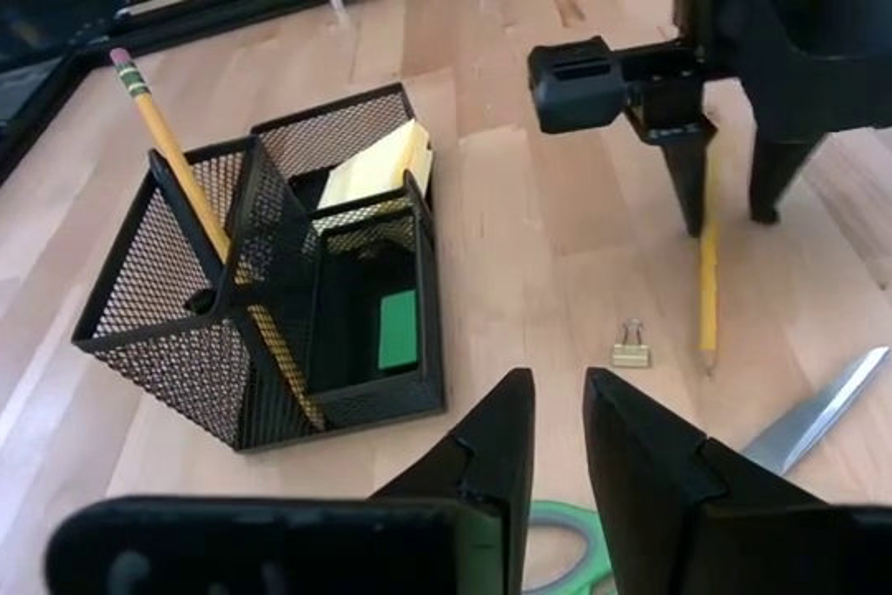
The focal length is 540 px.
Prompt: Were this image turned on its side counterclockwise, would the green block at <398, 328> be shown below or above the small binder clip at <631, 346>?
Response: below

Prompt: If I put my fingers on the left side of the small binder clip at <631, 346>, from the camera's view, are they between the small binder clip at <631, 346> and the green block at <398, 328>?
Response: yes

